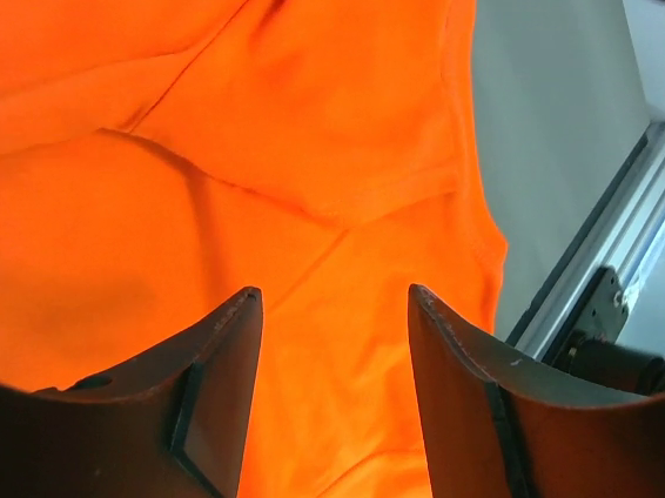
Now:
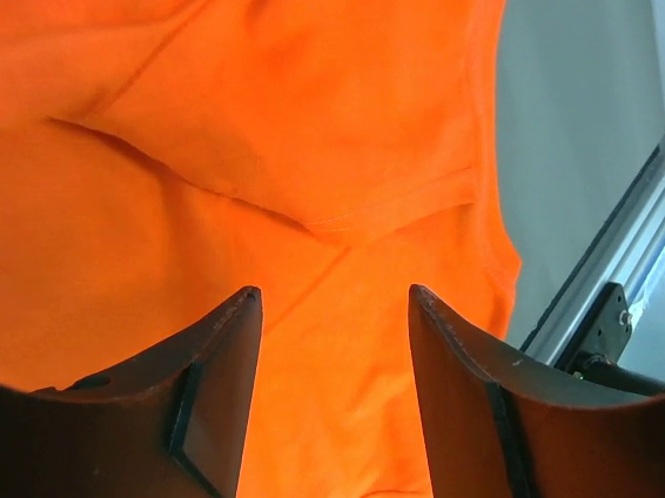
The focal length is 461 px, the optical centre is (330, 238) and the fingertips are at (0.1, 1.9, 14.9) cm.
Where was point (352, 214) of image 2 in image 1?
[347, 201]
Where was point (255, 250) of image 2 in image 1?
[265, 234]
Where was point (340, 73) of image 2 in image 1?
[330, 83]
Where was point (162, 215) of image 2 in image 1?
[189, 204]
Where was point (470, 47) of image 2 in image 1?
[445, 56]
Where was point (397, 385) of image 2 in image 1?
[396, 354]
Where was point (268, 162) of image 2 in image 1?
[273, 159]
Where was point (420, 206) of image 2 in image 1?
[407, 193]
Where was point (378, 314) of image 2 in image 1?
[376, 290]
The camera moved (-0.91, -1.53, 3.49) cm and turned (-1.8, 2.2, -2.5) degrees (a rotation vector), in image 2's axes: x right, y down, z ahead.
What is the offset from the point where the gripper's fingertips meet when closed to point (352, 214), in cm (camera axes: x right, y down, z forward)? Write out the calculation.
Match in image 1: (347, 201)
Lens distortion: small
Without the rotation = (347, 201) rotated by (1.8, -2.2, 2.5) degrees = (331, 187)
Disparity in y = 187 - 214 = -27 px
Pixels from centre = 187 - 238 = -51 px
Depth = (focal length · move down - pixels from centre · move ahead) / disparity = (461 · (-1.53) - (-51) · 3.49) / (-27) = (-705.33 - (-177.99)) / (-27) = -527.34 / (-27) = 19.5 cm
Right of the camera = (x - centre x) · depth / focal length = (352 - 330) · 19.5 / 461 = 0.9 cm
Down from the camera = (y - centre y) · depth / focal length = (214 - 238) · 19.5 / 461 = -1.0 cm
From the fingertips = (right, down, depth) - fingertips = (0.9, -1.0, 19.5) - (0.1, 1.9, 14.9) = (0.8, -2.9, 4.6) cm
Between the fingers? no
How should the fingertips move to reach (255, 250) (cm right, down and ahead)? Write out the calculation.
Match in image 1: (265, 234)
Lens distortion: small
Without the rotation = (265, 234) rotated by (1.8, -2.2, 2.5) degrees = (247, 216)
Disparity in y = 216 - 250 = -34 px
Pixels from centre = 216 - 238 = -22 px
Depth = (focal length · move down - pixels from centre · move ahead) / disparity = (461 · (-1.53) - (-22) · 3.49) / (-34) = (-705.33 - (-76.78)) / (-34) = -628.55 / (-34) = 18.5 cm
Right of the camera = (x - centre x) · depth / focal length = (255 - 330) · 18.5 / 461 = -3.0 cm
Down from the camera = (y - centre y) · depth / focal length = (250 - 238) · 18.5 / 461 = 0.5 cm
From the fingertips = (right, down, depth) - fingertips = (-3.0, 0.5, 18.5) - (0.1, 1.9, 14.9) = (-3.1, -1.4, 3.6) cm
Between the fingers? no
